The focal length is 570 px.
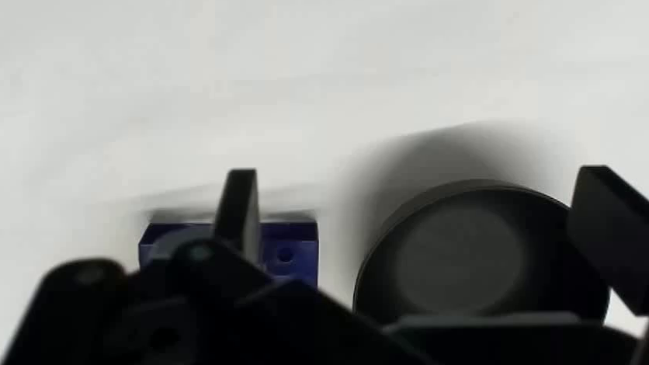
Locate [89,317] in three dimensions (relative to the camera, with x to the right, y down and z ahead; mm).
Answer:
(-38, 22, 92)

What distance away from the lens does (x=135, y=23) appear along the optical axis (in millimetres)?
333

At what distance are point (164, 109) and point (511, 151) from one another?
0.231 meters

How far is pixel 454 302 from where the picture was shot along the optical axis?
415 mm

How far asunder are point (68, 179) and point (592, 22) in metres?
0.348

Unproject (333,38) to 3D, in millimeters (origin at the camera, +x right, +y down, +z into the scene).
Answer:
(6, -89, 351)

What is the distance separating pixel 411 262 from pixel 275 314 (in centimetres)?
32.3

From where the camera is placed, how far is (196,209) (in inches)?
14.99

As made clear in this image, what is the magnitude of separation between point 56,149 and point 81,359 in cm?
30.9

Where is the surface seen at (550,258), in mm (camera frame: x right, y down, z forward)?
(157, 52, 394)

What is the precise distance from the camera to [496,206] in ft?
1.255

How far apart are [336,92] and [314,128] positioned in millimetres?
28

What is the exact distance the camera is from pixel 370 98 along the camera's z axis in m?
0.368

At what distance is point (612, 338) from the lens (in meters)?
0.087

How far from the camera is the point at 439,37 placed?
1.168 feet

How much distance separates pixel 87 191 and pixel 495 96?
0.273 m

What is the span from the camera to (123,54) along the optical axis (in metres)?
0.340

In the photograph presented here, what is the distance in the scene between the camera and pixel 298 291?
0.091 metres
